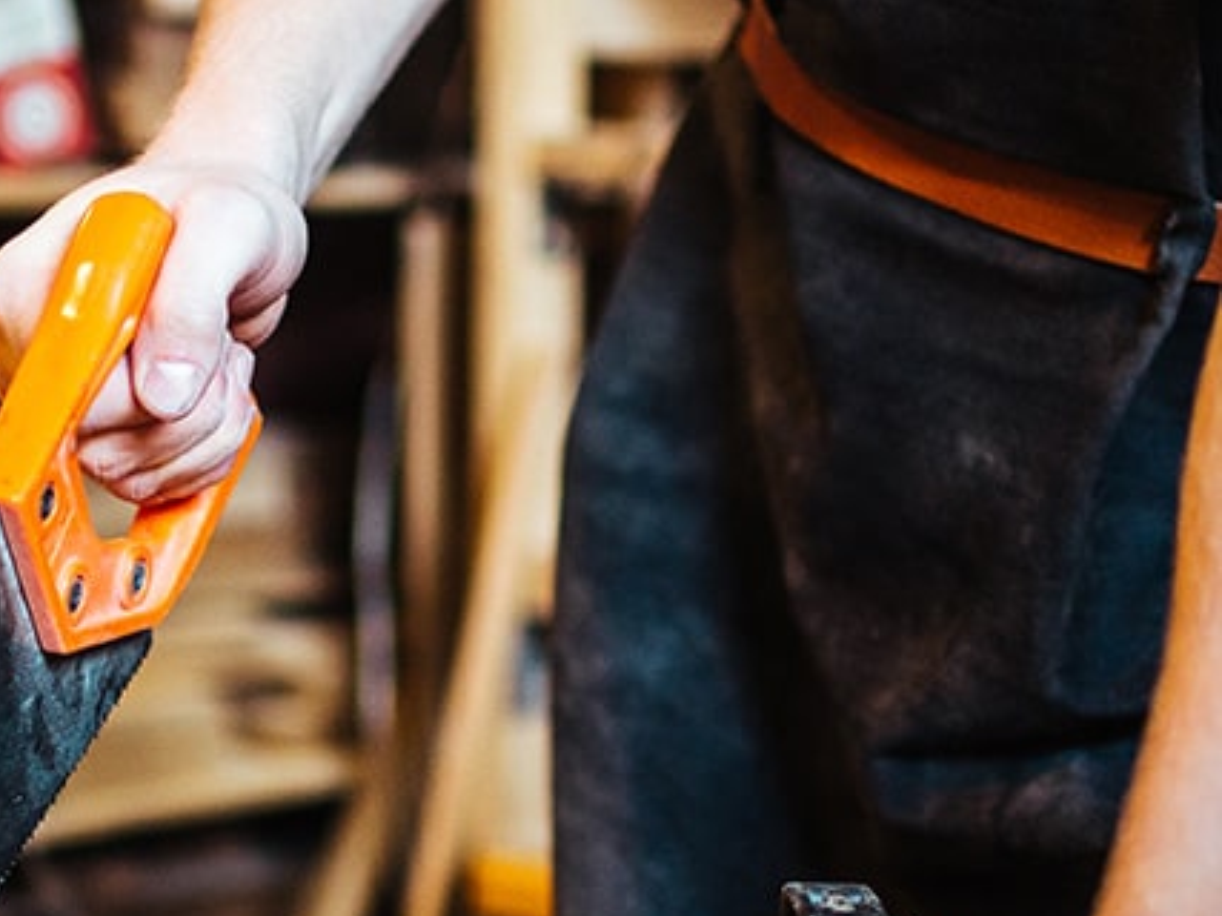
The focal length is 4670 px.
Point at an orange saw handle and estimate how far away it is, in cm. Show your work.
Location: (44, 445)
Opposite edges: (84, 645), (95, 198)
Size in pixels = √((95 − 84)² + (645 − 198)²) = 447 px
Actual size ≈ 13.0 cm
Depth = focal length × actual size ÷ size in pixels = 4670 × 13.0 ÷ 447 = 135.8 cm
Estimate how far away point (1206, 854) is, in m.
1.22
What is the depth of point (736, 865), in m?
1.66
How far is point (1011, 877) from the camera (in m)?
1.54
